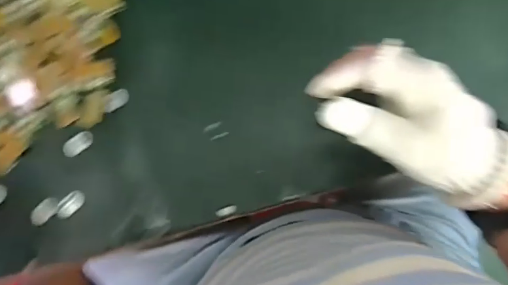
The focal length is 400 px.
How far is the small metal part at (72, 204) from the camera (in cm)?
38.1
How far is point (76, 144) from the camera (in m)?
0.38
